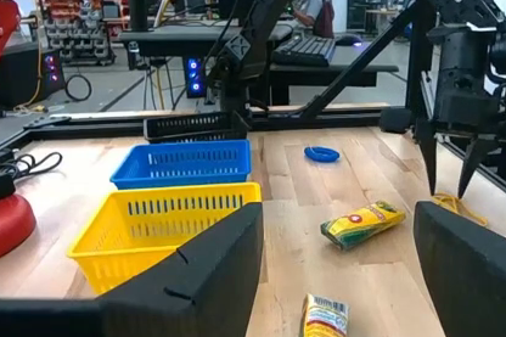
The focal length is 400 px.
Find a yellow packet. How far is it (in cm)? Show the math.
Location: (325, 313)
Endpoints: (301, 328), (346, 332)
Size in the image = sqrt((346 - 301)^2 + (332 - 328)^2) = 45 px
Actual size: about 3.2 cm
Depth = focal length * actual size / size in the image = 400 * 3.2 / 45 = 28.4 cm
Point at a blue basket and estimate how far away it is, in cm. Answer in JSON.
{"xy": [161, 166], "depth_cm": 53.2}
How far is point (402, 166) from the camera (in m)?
0.60
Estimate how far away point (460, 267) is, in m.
0.08
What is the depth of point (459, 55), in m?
0.46
